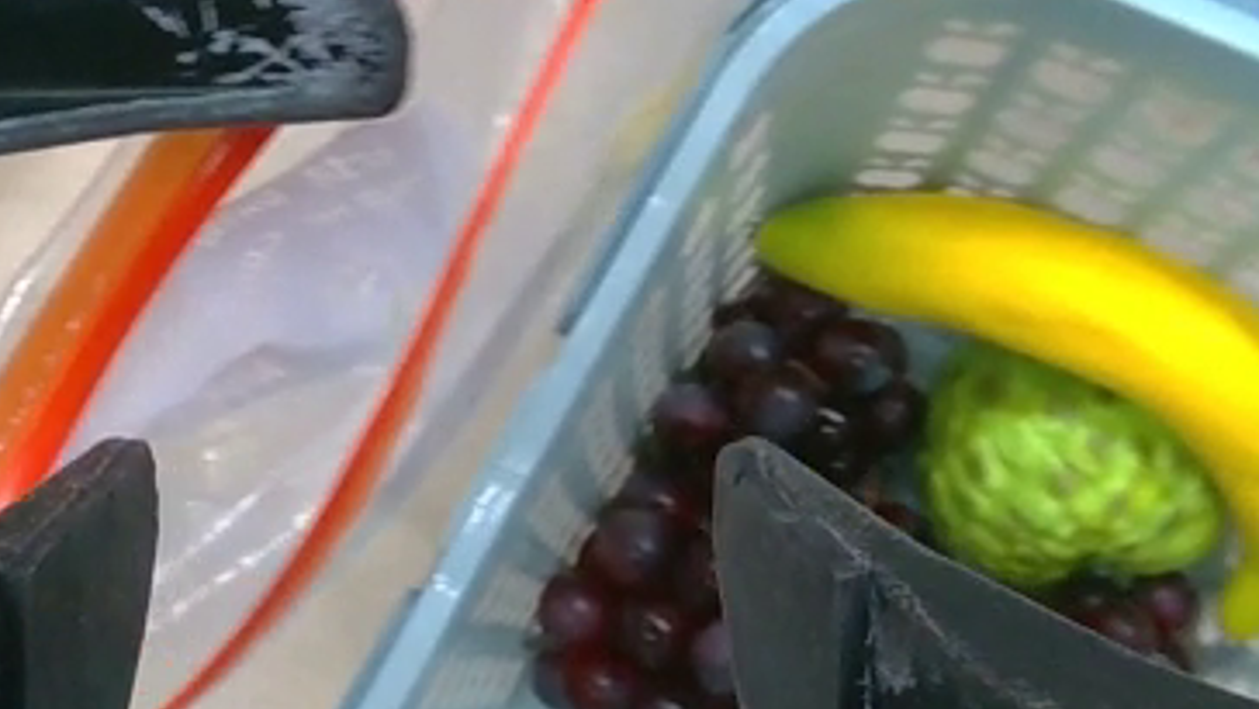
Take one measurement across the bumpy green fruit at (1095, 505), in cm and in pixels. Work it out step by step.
Real size ≈ 7.5 cm
Edges: (924, 426), (1206, 556)
Size in pixels = √((1206 - 924)² + (556 - 426)²) = 311 px
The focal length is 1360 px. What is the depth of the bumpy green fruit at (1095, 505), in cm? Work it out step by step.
Depth = focal length · real size / size in pixels = 1360 · 7.5 / 311 = 32.8 cm
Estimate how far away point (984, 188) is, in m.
0.338
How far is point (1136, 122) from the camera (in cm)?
28.7
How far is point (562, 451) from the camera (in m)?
0.275
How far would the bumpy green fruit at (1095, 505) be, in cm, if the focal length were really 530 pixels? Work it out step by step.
Depth = focal length · real size / size in pixels = 530 · 7.5 / 311 = 12.8 cm
